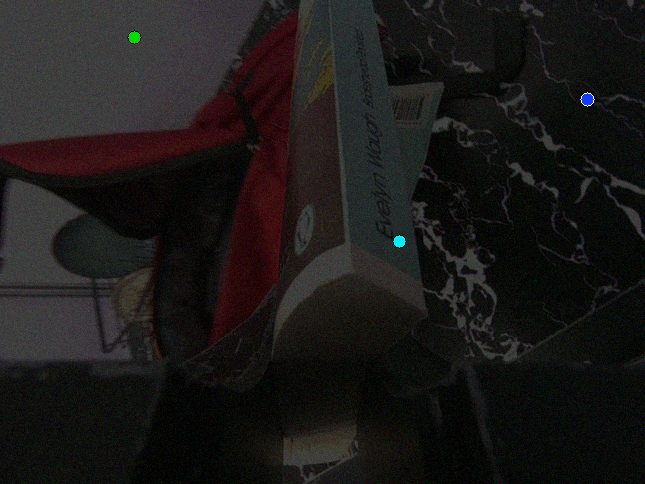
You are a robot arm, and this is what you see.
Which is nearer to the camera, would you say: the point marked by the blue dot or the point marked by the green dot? The point marked by the blue dot
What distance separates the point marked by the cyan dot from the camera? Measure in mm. 71 millimetres
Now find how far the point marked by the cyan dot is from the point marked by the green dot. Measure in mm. 767 millimetres
